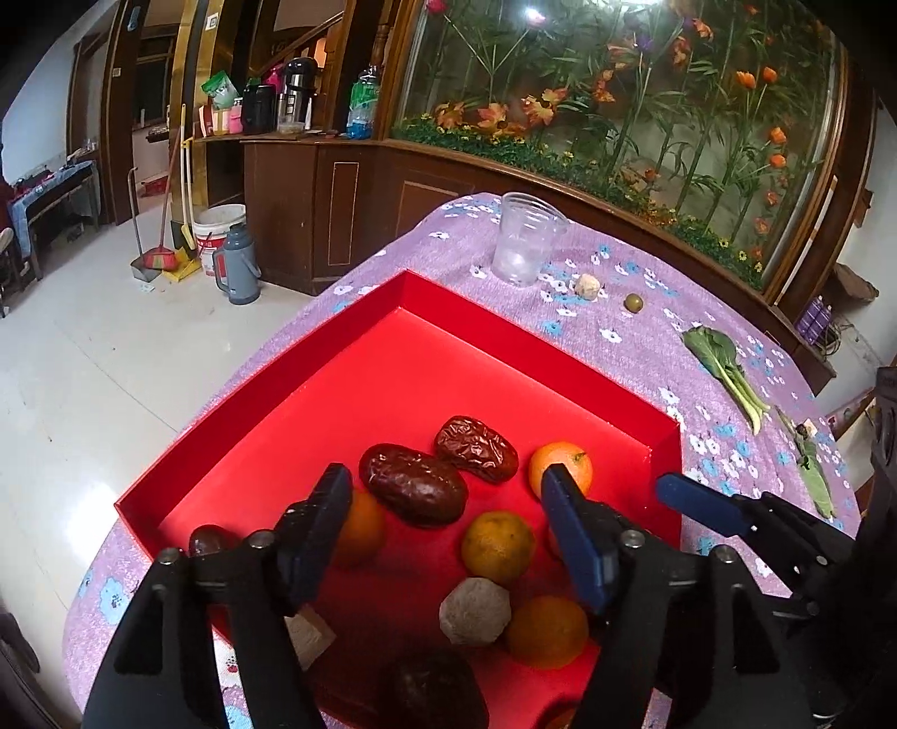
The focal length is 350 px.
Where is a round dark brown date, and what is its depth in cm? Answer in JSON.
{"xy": [468, 444], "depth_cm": 16.5}
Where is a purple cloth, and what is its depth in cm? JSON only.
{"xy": [639, 350], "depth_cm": 32.9}
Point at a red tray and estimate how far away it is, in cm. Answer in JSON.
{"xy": [415, 355], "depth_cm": 23.0}
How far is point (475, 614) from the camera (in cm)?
11.2
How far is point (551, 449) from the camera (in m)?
0.172
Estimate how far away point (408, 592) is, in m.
0.129
